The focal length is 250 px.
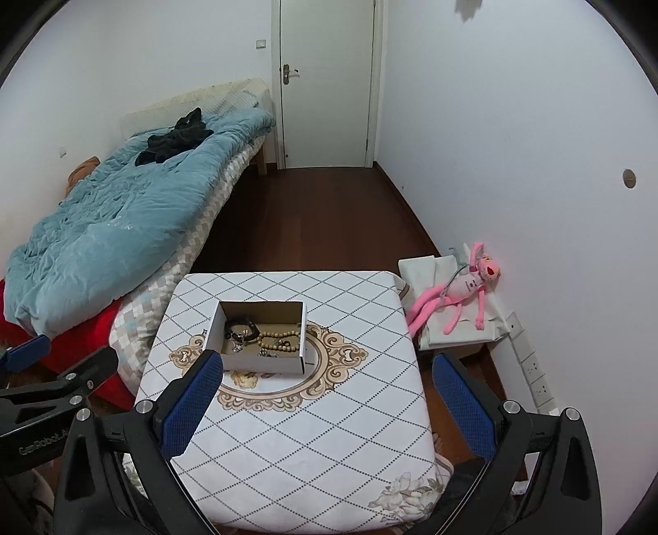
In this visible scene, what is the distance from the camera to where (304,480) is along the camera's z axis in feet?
1.011

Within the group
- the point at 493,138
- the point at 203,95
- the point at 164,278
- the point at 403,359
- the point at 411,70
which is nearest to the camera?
the point at 403,359

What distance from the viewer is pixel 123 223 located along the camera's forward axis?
526 mm

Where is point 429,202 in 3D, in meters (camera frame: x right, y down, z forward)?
(0.580, -0.439, 1.308)

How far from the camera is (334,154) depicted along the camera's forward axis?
7.201ft

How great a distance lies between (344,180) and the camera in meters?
2.099

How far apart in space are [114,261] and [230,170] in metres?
0.876

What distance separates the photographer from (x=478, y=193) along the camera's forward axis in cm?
84.9

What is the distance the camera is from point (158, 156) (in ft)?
3.800

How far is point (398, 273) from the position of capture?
4.214 ft

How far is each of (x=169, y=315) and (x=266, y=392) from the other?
31.7 centimetres

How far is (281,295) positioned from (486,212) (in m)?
0.813

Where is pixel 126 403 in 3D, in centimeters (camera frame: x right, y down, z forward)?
(-55.9, 34.3, 47.9)

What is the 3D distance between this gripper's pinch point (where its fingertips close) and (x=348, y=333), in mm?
392

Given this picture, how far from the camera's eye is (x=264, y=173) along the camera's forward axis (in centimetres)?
215.5

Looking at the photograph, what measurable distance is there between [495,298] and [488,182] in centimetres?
44.1

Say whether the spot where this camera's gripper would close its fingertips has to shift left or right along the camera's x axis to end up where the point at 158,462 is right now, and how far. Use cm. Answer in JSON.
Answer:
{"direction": "left", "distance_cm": 4.6}

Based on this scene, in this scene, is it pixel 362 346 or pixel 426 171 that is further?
pixel 426 171

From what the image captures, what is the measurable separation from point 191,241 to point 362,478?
79.7 cm

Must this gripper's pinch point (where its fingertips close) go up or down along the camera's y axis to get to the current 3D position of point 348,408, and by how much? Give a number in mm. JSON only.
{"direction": "down", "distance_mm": 186}

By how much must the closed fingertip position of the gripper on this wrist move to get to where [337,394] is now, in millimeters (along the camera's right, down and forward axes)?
(17, 167, 291)

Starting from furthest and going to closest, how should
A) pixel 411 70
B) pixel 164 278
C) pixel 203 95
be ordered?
1. pixel 203 95
2. pixel 411 70
3. pixel 164 278

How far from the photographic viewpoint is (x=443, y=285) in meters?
0.915

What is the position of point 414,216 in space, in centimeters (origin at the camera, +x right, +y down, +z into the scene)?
(56.7, -41.2, 154.0)

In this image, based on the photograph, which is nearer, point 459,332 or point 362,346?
point 362,346

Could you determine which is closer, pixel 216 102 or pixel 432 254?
pixel 432 254

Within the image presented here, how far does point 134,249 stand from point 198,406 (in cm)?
62.9
